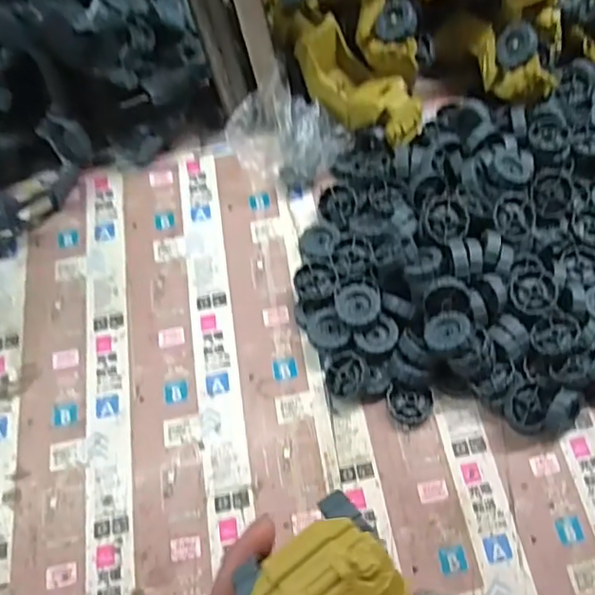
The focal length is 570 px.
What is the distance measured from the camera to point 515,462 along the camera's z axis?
0.426m

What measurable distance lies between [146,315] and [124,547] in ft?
0.683

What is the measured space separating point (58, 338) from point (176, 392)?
0.130 m

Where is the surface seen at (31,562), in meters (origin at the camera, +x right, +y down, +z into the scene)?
(-0.204, 0.210, 0.456)

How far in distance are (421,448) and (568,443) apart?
12.3 centimetres

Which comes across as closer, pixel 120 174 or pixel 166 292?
pixel 166 292

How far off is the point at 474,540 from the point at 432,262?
9.19 inches

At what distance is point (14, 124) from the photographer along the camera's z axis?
2.164 ft

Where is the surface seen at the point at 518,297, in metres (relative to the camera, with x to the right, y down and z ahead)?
(0.186, 0.001, 0.459)

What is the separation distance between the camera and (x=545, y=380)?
440mm

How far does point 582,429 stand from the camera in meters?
0.435

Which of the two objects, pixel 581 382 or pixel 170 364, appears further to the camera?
pixel 170 364

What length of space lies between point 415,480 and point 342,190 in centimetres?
28.1

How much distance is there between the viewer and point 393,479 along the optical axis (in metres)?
0.433

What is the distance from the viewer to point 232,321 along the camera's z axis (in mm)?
539

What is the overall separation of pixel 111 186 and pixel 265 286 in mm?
210

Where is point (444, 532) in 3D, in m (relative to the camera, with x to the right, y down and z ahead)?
(0.113, 0.183, 0.404)

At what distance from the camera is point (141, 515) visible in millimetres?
456

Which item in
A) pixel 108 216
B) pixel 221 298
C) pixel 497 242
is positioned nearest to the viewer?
pixel 497 242

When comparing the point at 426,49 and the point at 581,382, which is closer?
the point at 581,382

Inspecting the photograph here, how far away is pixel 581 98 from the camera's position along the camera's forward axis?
59.7cm

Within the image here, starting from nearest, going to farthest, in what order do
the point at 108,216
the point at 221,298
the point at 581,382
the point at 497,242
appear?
the point at 581,382
the point at 497,242
the point at 221,298
the point at 108,216

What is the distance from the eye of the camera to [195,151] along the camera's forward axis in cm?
66.0
